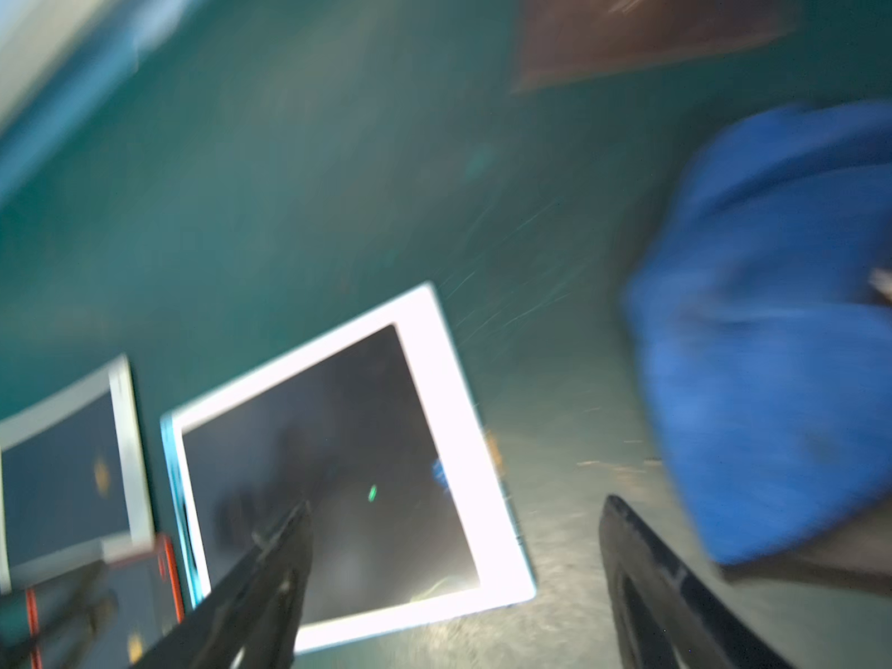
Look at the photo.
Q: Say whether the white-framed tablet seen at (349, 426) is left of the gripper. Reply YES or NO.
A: YES
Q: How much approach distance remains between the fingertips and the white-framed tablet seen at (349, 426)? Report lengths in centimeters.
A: 14.7
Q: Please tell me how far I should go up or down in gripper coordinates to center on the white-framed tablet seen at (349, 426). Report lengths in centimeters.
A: down: 9.9
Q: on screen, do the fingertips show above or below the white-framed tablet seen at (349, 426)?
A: below
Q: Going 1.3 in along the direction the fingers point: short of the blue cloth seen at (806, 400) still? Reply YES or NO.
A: YES
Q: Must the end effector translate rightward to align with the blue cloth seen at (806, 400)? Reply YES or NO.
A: YES
